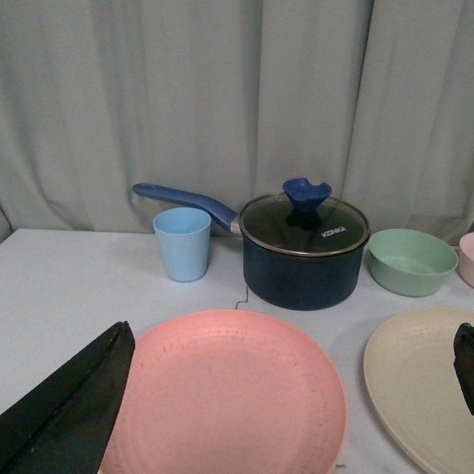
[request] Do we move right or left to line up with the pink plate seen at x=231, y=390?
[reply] The pink plate seen at x=231, y=390? left.
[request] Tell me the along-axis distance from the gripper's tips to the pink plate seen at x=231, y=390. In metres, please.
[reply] 0.190 m.
